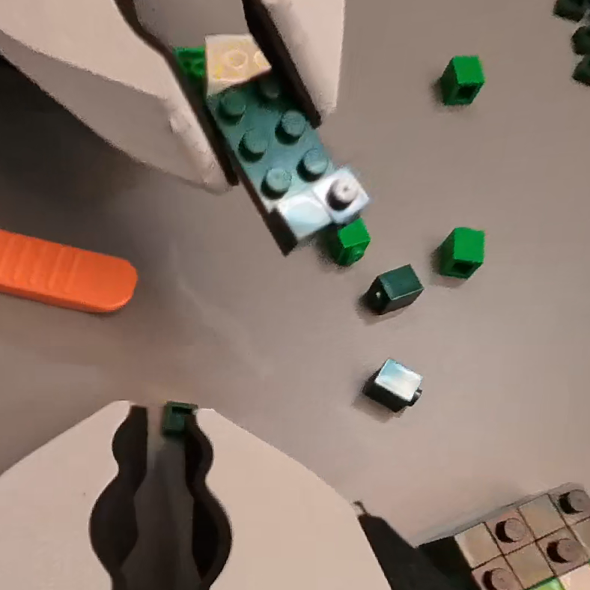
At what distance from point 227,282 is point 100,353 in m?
0.040

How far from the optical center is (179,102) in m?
0.118

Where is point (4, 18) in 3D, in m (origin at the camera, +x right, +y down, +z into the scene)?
(-0.053, -0.048, 0.116)

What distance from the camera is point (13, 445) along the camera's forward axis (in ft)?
0.436

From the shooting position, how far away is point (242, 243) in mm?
176

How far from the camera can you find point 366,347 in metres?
0.168

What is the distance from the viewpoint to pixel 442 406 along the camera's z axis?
0.538ft

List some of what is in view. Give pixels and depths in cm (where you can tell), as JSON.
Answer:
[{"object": "tiny dark green brick", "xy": [177, 418]}, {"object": "plate", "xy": [278, 153], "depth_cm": 12.3}]

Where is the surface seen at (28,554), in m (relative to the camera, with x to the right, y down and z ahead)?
(-0.037, 0.035, 0.073)

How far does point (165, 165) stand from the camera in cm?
12.5

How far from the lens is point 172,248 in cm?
17.1

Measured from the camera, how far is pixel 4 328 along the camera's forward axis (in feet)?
0.485
